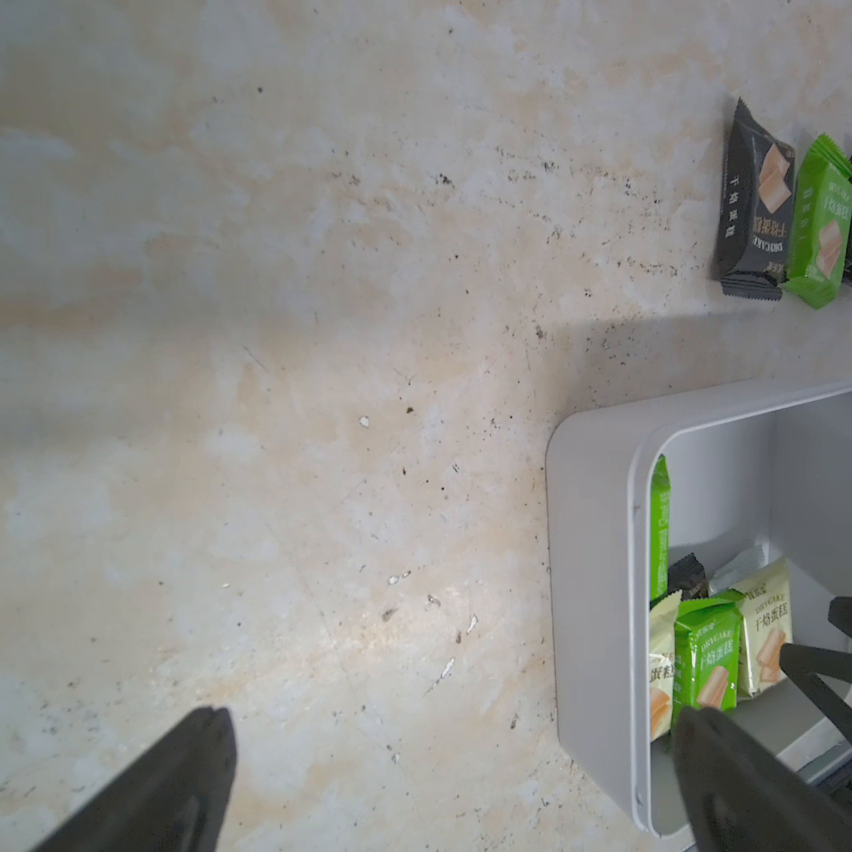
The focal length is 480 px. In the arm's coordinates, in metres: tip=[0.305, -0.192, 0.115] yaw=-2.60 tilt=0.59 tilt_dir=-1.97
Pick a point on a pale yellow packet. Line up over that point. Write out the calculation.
Pale yellow packet: at (667, 608)
Going straight down, the gripper lands at: (305, 544)
Offset right in the picture ≈ 0.169 m
Offset up in the picture ≈ -0.049 m
Picture right, in the arm's axes = (cos(yaw), sin(yaw)) = (cos(-2.60), sin(-2.60)) = (-0.857, -0.516)
Picture up, in the arm's axes = (-sin(yaw), cos(yaw)) = (0.516, -0.857)
Move = offset right · picture right + offset up · picture up = 0.169 · (-0.857, -0.516) + (-0.049) · (0.516, -0.857) = (-0.170, -0.045) m
New position = tip + move = (0.305, -0.192) + (-0.170, -0.045) = (0.135, -0.237) m
Length of the move = √((-0.170)² + (-0.045)²) = 0.176 m
Lined up before moving (within 0.02 m)? 0.176 ≥ 0.02, so no
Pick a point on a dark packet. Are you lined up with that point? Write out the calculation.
Dark packet: at (752, 223)
Going straight down, the gripper lands at: (305, 544)
Offset right in the picture ≈ 0.233 m
Offset up in the picture ≈ 0.133 m
Picture right, in the arm's axes = (cos(yaw), sin(yaw)) = (cos(-2.60), sin(-2.60)) = (-0.857, -0.516)
Picture up, in the arm's axes = (-sin(yaw), cos(yaw)) = (0.516, -0.857)
Move = offset right · picture right + offset up · picture up = 0.233 · (-0.857, -0.516) + 0.133 · (0.516, -0.857) = (-0.131, -0.234) m
New position = tip + move = (0.305, -0.192) + (-0.131, -0.234) = (0.174, -0.426) m
Length of the move = √((-0.131)² + (-0.234)²) = 0.268 m
Lined up (within 0.02 m)? 0.268 ≥ 0.02, so no
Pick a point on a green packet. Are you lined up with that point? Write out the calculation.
Green packet: at (828, 179)
Going straight down, the gripper lands at: (305, 544)
Offset right in the picture ≈ 0.306 m
Offset up in the picture ≈ 0.165 m
Picture right, in the arm's axes = (cos(yaw), sin(yaw)) = (cos(-2.60), sin(-2.60)) = (-0.857, -0.516)
Picture up, in the arm's axes = (-sin(yaw), cos(yaw)) = (0.516, -0.857)
Move = offset right · picture right + offset up · picture up = 0.306 · (-0.857, -0.516) + 0.165 · (0.516, -0.857) = (-0.177, -0.299) m
New position = tip + move = (0.305, -0.192) + (-0.177, -0.299) = (0.128, -0.491) m
Length of the move = √((-0.177)² + (-0.299)²) = 0.347 m
Lined up (within 0.02 m)? 0.347 ≥ 0.02, so no
